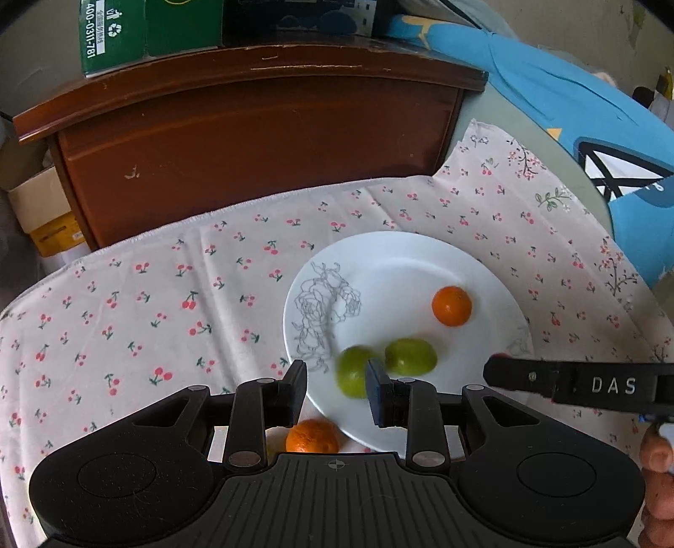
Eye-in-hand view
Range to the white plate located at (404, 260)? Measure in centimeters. 28.6 cm
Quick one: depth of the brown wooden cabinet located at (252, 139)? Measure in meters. 0.263 m
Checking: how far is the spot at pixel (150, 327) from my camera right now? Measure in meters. 0.216 m
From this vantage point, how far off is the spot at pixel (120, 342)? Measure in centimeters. 20.3 cm
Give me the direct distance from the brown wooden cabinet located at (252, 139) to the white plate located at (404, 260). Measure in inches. 7.2 in
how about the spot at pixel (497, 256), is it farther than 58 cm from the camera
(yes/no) no
